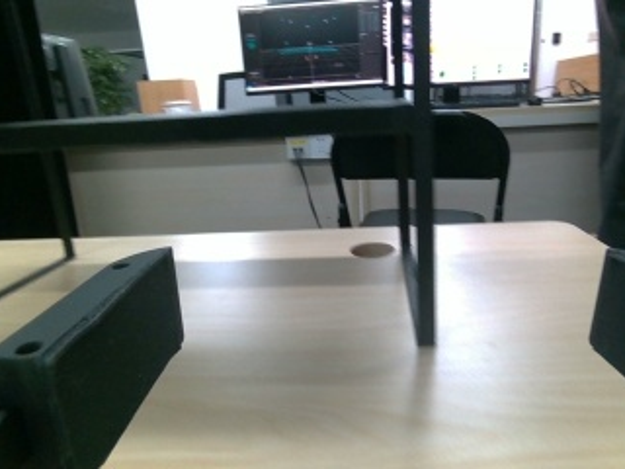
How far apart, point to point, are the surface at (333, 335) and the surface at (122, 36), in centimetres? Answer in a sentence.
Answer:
The real-world distance between the surface at (333, 335) and the surface at (122, 36) is approximately 485.2 centimetres.
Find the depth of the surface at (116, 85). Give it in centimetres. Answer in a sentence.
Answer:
The distance from the camera to the surface at (116, 85) is 436.8 centimetres.
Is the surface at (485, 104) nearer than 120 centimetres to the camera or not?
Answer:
no
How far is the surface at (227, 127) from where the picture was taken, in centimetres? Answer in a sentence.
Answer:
From where the picture was taken, the surface at (227, 127) is about 28.8 centimetres away.
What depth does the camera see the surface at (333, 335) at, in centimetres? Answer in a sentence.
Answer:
The camera sees the surface at (333, 335) at a depth of 33.9 centimetres.
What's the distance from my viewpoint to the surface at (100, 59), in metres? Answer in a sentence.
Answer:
The surface at (100, 59) has a depth from the camera of 4.232 metres.
